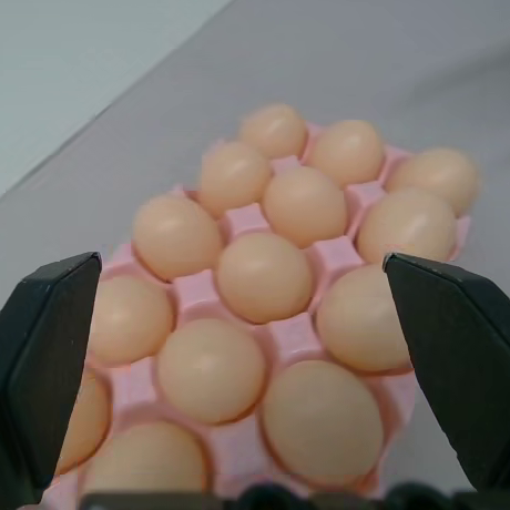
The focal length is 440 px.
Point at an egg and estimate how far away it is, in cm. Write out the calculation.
Position in the image: (320, 418)
Opposite edges: (282, 464), (363, 383)
Span in the image = sqrt((363 - 282)^2 + (464 - 383)^2) = 115 px
Physical span: about 3.8 cm
Distance from the camera = focal length * physical span / span in the image = 440 * 3.8 / 115 = 14.5 cm
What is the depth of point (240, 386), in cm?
15.5
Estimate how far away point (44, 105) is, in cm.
34.6
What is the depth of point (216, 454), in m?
0.146
